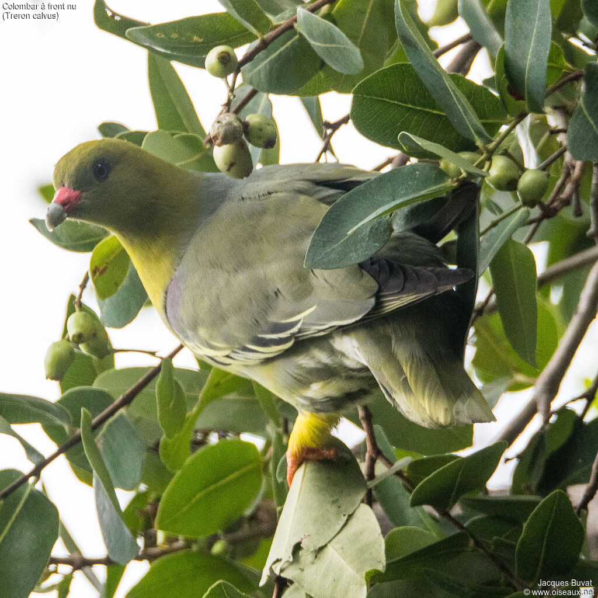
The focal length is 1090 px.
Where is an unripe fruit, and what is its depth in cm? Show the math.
Position in the image: (233, 159)
Opposite edges: (214, 147), (251, 170)
Span in pixels = sqrt((251 - 214)**2 + (170 - 147)**2) = 44 px
True span ~ 2.0 cm
Depth = focal length * true span / span in pixels = 1090 * 2.0 / 44 = 49.5 cm
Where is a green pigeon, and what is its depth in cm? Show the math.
Position in the image: (273, 292)
Opposite edges: (61, 160), (492, 414)
Span in pixels = sqrt((492 - 61)**2 + (414 - 160)**2) = 500 px
True span ~ 24.4 cm
Depth = focal length * true span / span in pixels = 1090 * 24.4 / 500 = 53.2 cm
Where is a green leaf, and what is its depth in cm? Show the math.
Position in the image: (417, 109)
Opposite edges: (352, 103), (504, 117)
Span in pixels = sqrt((504 - 352)**2 + (117 - 103)**2) = 153 px
True span ~ 6.4 cm
Depth = focal length * true span / span in pixels = 1090 * 6.4 / 153 = 45.6 cm
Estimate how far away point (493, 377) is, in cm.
66.6
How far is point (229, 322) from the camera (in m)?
0.538
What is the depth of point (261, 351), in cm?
53.0
